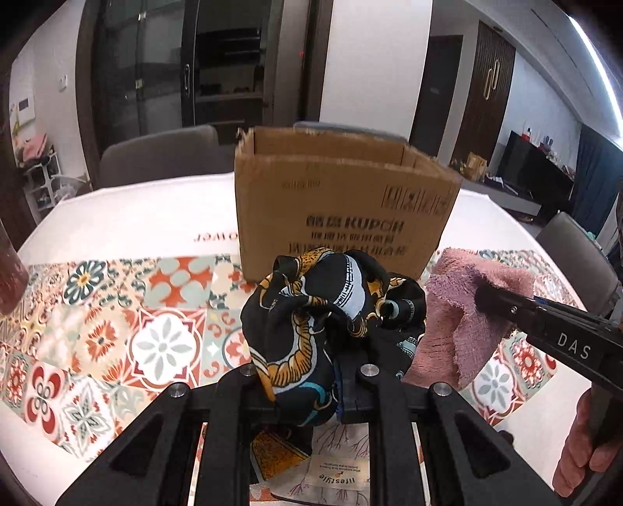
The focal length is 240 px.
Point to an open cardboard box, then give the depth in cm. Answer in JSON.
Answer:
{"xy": [343, 210], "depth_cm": 22.1}

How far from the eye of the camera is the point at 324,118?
115.8 centimetres

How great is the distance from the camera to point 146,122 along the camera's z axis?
1.041 metres

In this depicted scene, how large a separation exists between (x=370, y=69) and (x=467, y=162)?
176.9 cm

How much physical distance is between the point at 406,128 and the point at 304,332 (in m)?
1.566

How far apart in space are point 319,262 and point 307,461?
0.151m

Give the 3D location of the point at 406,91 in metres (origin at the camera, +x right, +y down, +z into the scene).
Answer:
(0.577, -1.023, 1.052)

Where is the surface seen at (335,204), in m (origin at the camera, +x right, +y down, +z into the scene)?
(0.025, -0.056, 0.216)

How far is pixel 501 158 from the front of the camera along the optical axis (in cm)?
208.5

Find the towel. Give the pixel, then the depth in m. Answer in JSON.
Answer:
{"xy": [460, 311], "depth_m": 0.148}

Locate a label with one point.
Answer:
(334, 475)

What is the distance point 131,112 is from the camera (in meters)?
0.956

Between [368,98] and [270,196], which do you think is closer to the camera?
[270,196]

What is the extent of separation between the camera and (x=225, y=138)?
2798 mm

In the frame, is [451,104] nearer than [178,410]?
No

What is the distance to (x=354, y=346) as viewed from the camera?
0.091 metres

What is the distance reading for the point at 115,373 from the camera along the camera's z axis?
170 millimetres

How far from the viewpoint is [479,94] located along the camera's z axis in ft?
5.126

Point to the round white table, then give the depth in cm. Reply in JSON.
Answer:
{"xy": [129, 217], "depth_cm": 36.9}

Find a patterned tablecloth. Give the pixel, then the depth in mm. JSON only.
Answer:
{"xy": [116, 334], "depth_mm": 202}

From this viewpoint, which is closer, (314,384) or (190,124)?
(314,384)

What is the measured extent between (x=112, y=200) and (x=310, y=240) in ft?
1.734
